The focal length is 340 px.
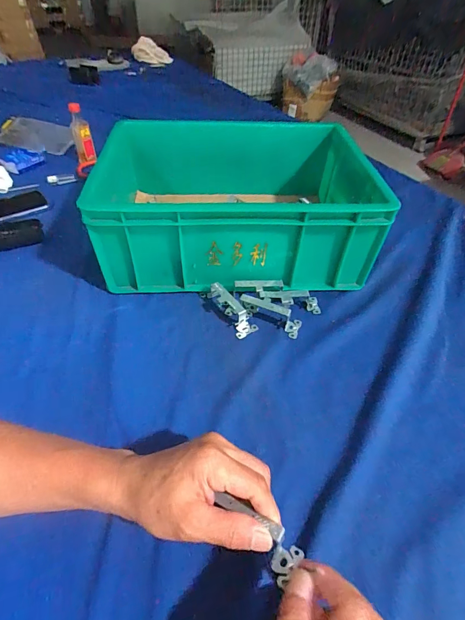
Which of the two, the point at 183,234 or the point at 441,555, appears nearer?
the point at 441,555

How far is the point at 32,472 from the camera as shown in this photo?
0.283 m

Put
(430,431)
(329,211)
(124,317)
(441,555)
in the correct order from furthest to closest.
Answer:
(124,317), (329,211), (430,431), (441,555)

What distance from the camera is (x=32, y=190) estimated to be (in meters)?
0.700

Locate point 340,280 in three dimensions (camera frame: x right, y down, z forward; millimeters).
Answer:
(163, -45, 521)

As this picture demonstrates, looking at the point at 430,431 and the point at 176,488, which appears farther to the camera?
the point at 430,431

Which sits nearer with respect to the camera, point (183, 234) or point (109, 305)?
point (183, 234)

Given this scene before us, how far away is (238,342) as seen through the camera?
1.499ft

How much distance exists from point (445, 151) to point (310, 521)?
277.5 cm

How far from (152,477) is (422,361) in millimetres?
359

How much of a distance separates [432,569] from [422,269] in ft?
1.393

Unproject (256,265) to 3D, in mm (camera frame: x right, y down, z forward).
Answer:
(34, -64, 496)

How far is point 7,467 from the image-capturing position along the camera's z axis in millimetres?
283

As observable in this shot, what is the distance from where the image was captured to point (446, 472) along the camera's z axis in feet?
1.123

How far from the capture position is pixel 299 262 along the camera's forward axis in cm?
49.2

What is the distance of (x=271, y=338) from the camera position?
1.522 feet

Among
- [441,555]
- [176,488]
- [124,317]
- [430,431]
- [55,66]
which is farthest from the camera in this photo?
[55,66]

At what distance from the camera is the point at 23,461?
28.5cm

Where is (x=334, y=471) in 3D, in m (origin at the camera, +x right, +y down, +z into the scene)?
(0.101, 0.159, 0.339)

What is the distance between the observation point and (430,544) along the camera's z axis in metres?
0.299

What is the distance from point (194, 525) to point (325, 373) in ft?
0.800

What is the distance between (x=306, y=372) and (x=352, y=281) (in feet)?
0.581

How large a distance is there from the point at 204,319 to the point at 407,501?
0.306m
